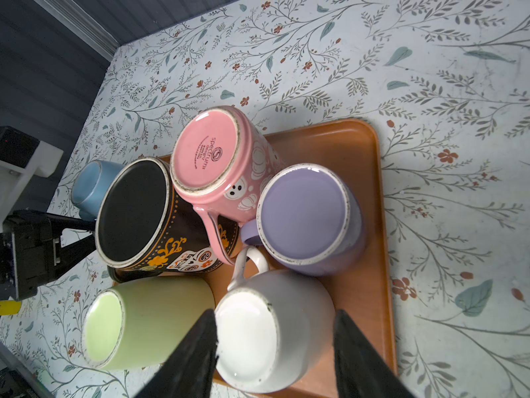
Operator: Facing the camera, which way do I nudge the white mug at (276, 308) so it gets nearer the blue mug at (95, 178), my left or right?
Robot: right
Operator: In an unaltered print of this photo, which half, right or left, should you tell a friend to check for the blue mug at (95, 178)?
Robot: left
